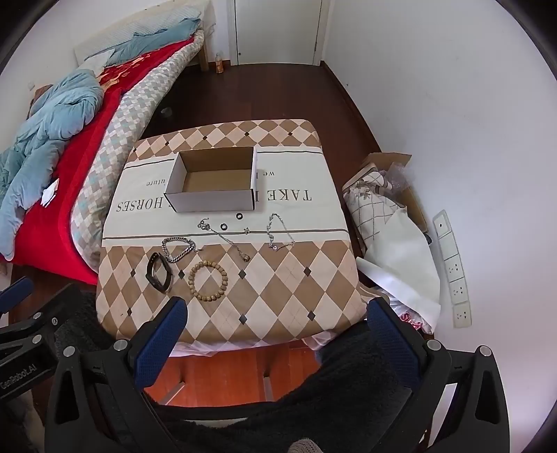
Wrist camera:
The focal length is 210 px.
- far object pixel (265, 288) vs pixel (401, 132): Pixel (401, 132)
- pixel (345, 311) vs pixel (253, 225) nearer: Pixel (345, 311)
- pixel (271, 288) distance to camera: 38.1 cm
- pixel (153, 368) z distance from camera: 6.4 cm
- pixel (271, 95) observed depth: 139.1 cm
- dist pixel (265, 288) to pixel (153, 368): 32.1 cm
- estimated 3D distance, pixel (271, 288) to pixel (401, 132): 97.6 cm
